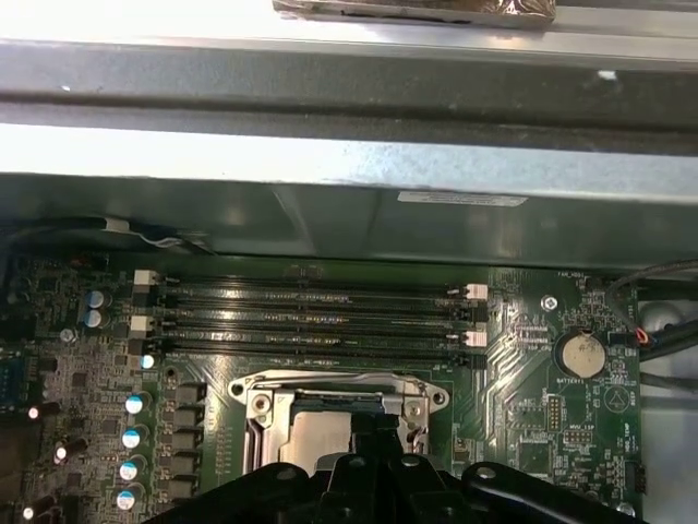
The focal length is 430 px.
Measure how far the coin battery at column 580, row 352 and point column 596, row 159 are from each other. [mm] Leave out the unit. 166
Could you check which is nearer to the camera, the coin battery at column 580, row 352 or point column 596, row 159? point column 596, row 159
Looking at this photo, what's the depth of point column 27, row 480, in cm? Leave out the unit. 19.6
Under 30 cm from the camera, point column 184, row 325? Yes.
